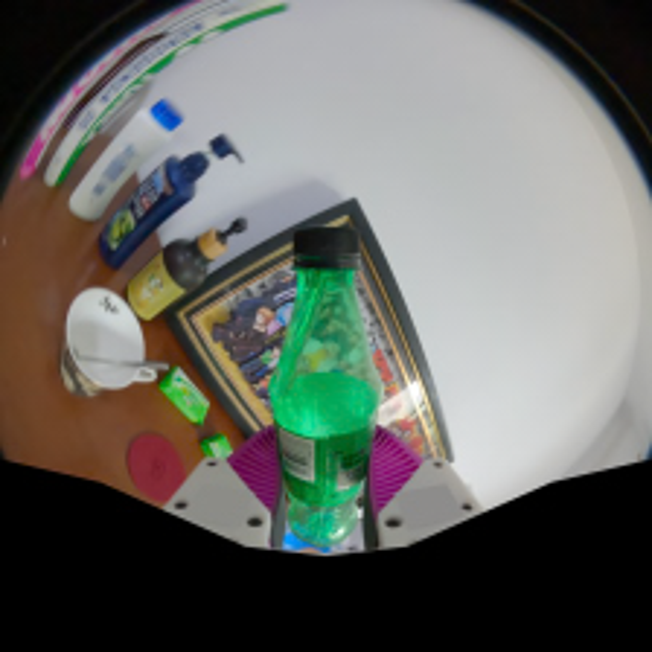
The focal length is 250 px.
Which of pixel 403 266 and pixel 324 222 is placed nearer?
pixel 324 222

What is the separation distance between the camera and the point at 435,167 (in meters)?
0.368

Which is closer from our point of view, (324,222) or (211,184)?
(324,222)

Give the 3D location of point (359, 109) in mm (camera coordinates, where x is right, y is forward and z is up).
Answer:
(61, 336, 398)

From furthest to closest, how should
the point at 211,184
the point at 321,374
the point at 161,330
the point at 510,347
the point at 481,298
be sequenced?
the point at 510,347 > the point at 481,298 > the point at 211,184 > the point at 161,330 > the point at 321,374

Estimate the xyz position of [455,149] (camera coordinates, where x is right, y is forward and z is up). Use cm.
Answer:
(24.9, 35.2, 33.7)

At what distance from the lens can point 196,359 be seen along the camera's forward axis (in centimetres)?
37.6

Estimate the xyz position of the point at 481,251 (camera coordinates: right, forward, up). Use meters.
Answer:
(0.302, 0.413, 0.142)

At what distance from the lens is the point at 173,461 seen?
24.8cm

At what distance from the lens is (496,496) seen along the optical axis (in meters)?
0.682

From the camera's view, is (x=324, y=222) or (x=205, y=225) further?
(x=205, y=225)

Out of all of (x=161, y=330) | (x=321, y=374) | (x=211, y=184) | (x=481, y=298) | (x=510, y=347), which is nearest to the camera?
(x=321, y=374)

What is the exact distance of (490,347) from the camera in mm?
473

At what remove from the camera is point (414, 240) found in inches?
16.26

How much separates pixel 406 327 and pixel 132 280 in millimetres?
421

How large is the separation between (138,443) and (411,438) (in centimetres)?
50.8

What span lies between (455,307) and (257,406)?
410 millimetres

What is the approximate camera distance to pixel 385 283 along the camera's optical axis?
14.82 inches

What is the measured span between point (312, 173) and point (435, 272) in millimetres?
279

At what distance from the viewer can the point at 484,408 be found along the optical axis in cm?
52.5

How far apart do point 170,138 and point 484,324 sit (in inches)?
25.03

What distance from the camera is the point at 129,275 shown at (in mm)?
304

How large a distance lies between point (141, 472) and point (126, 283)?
0.271m
